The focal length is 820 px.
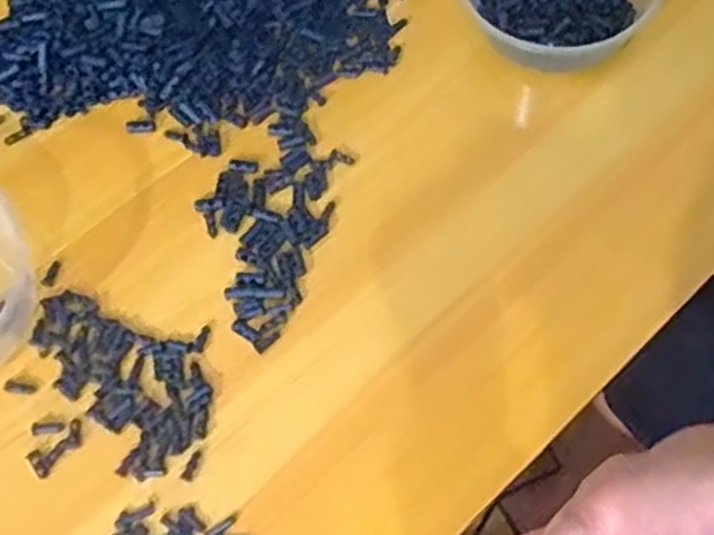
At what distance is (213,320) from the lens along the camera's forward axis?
0.51 meters

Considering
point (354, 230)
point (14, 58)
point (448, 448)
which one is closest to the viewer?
point (448, 448)

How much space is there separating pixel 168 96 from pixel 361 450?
274 mm

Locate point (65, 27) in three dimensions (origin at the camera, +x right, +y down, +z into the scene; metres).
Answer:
(-0.195, -0.164, 0.580)

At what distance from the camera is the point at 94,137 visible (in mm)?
585

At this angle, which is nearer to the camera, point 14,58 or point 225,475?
point 225,475

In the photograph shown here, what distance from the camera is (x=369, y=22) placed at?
1.900 feet

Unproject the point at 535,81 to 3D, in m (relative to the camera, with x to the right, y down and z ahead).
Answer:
(0.127, -0.132, 0.560)

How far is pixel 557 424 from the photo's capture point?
1.572ft

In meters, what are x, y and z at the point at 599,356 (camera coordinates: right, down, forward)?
(0.150, 0.055, 0.492)

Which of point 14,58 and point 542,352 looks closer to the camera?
point 542,352

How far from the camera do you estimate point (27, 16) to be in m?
0.59

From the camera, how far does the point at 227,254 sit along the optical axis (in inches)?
20.79

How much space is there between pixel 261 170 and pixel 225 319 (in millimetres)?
102

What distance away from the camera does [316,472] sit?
1.553ft

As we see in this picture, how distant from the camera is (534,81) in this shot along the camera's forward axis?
0.56 metres

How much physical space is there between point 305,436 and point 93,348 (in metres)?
0.14

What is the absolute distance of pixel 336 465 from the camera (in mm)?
473

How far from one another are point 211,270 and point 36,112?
17.7 centimetres

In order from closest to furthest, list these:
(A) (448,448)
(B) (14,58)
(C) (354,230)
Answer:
(A) (448,448) < (C) (354,230) < (B) (14,58)

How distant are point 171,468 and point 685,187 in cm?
36.3

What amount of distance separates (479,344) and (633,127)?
0.623 feet

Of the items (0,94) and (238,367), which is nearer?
(238,367)
